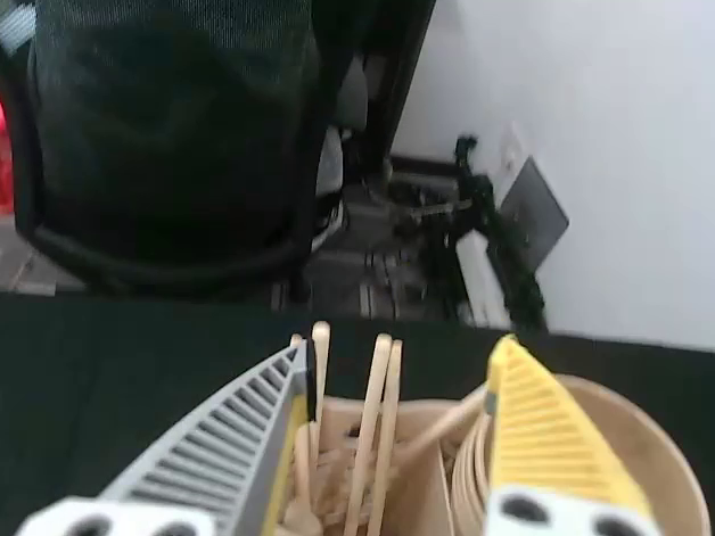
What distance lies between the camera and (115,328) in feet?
1.21

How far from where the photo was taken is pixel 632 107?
0.90 metres

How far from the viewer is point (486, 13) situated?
131.3 centimetres

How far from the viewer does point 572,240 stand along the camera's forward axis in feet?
3.50

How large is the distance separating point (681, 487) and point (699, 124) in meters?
0.77

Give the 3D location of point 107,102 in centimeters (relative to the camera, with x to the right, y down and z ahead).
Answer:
(-27.8, -18.4, 56.9)

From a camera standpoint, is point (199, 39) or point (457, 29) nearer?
point (199, 39)

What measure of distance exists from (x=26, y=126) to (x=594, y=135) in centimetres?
93.4

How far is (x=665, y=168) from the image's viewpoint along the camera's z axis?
837 mm

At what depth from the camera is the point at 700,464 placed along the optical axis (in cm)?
39.2

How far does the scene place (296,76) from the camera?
613 mm

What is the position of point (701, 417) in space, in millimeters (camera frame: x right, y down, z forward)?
(273, 118, 421)

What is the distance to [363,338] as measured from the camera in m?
0.41

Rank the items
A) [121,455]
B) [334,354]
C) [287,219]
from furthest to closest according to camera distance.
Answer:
1. [287,219]
2. [334,354]
3. [121,455]

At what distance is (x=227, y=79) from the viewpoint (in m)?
0.57

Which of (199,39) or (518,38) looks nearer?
(199,39)

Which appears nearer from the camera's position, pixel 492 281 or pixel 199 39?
pixel 199 39

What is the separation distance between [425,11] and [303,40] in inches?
34.58

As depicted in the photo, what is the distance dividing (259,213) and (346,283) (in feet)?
2.51

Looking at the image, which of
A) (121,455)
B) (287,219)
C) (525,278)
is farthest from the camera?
(525,278)

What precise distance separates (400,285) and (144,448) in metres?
1.26

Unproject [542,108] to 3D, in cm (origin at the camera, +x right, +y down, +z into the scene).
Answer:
(40.6, -35.1, 115.1)

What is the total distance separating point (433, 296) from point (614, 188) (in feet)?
2.23
